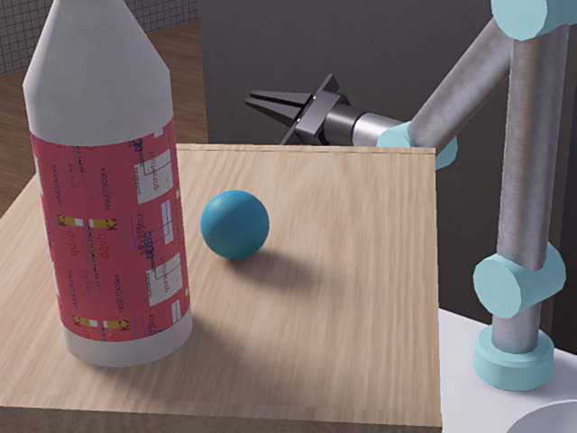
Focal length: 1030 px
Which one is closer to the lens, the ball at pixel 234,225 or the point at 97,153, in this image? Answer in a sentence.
The point at 97,153 is in front.
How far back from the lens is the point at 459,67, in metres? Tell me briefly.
Around 0.957 m.
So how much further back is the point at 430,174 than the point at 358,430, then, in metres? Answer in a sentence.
I'd say 0.225 m.
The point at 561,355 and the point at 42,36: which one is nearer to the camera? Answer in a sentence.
The point at 42,36 is closest.
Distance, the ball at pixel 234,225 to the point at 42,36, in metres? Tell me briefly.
0.165 m or so.
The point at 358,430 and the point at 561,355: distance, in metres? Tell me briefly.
0.638 m or so.
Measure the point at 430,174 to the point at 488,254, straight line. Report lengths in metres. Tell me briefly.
~1.121 m
